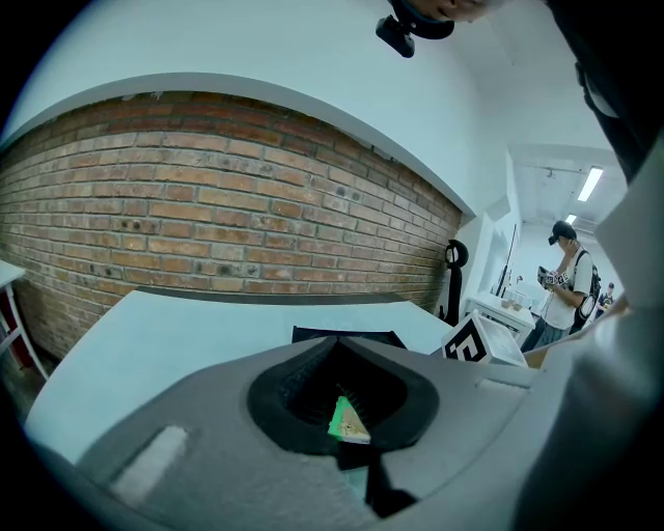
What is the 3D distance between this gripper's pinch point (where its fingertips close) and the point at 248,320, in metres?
0.383

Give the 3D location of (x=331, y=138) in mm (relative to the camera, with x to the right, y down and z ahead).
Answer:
(-10, -468, 502)

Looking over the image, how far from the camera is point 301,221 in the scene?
54.6 cm

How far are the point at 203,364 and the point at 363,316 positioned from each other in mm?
490

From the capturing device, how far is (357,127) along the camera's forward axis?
0.440 m

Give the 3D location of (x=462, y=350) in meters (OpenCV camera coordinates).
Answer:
(0.136, 0.093, 0.125)

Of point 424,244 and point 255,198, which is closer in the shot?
point 255,198

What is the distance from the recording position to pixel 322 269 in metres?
0.633

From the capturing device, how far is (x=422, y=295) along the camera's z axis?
3.449ft

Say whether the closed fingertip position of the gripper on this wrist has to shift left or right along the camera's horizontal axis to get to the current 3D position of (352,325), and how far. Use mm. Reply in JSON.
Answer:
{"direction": "right", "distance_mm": 51}

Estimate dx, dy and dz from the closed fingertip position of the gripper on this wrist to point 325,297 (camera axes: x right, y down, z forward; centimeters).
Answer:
(-4.5, 9.5, 53.9)

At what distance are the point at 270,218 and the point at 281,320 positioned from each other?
33.3 centimetres

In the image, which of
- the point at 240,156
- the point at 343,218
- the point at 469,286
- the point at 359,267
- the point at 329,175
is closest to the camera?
the point at 240,156

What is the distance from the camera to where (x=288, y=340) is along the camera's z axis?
0.359 metres

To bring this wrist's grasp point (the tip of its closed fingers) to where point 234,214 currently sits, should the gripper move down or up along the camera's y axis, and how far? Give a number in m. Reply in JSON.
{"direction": "up", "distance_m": 0.208}

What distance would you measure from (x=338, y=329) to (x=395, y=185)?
68.7cm

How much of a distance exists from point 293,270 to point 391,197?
1.843 feet

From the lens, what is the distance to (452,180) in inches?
27.25

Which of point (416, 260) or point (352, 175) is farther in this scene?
point (416, 260)

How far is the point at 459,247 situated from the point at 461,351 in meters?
0.923

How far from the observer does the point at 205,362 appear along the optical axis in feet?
0.730

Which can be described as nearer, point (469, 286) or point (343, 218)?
point (343, 218)

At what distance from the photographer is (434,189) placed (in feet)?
2.700

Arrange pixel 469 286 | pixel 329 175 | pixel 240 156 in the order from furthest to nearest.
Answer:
pixel 469 286 → pixel 329 175 → pixel 240 156

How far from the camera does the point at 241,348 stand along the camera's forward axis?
0.948 ft

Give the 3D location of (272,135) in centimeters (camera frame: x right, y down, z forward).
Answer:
(-20.5, -42.3, 41.8)

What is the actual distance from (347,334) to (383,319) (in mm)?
282
